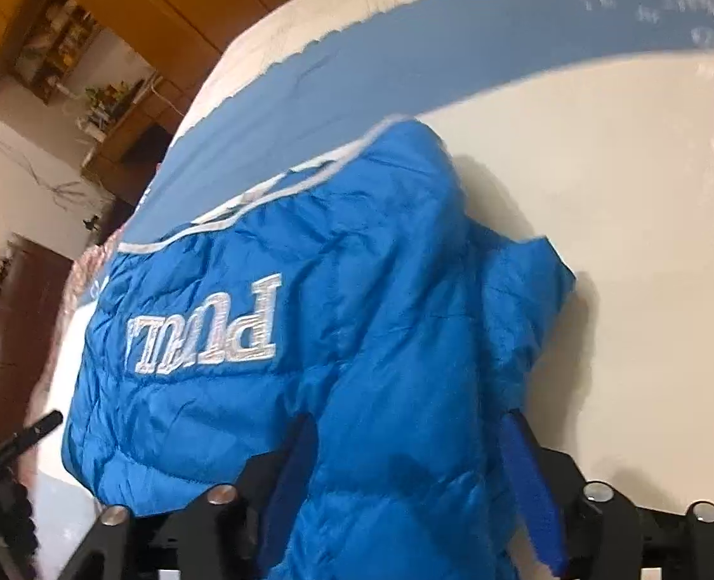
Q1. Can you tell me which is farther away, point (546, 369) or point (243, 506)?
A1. Point (546, 369).

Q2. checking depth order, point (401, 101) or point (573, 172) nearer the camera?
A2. Point (573, 172).

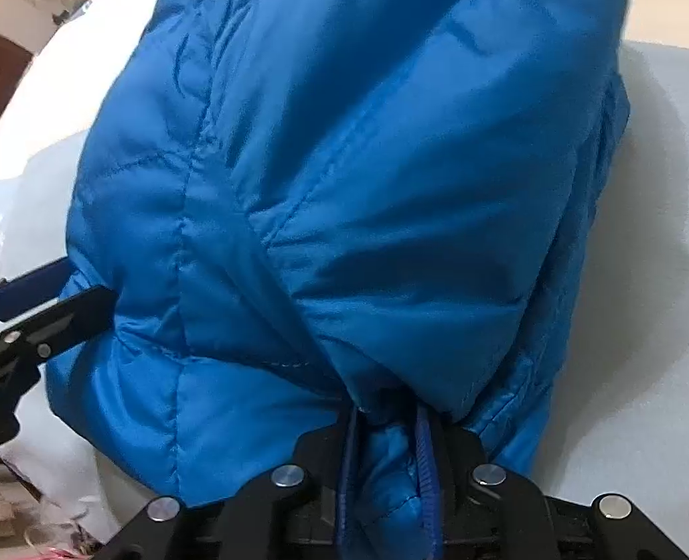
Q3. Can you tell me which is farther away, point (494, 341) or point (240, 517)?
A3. Point (494, 341).

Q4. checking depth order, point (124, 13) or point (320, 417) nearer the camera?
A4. Point (320, 417).

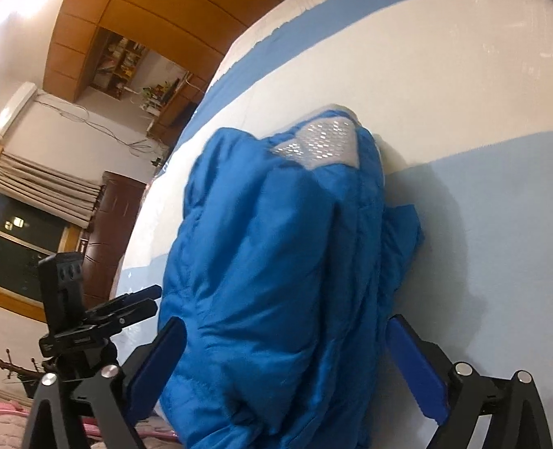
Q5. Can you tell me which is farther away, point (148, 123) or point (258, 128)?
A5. Point (148, 123).

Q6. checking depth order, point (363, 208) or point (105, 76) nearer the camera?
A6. Point (363, 208).

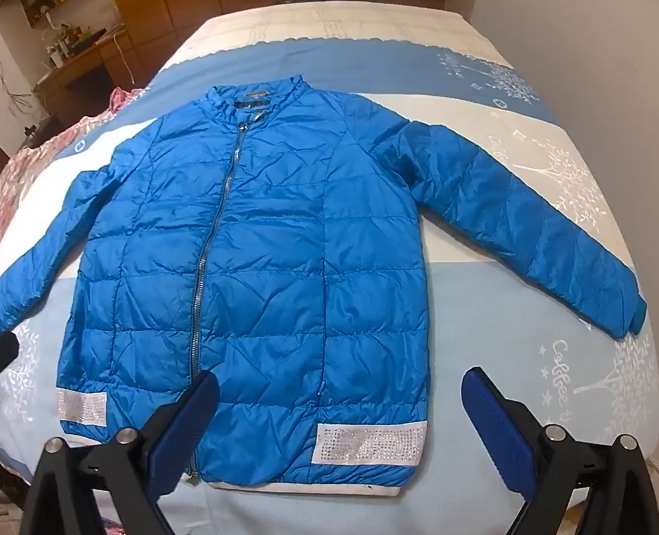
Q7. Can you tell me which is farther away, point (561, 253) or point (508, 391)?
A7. Point (561, 253).

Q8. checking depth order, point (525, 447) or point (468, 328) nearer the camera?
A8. Point (525, 447).

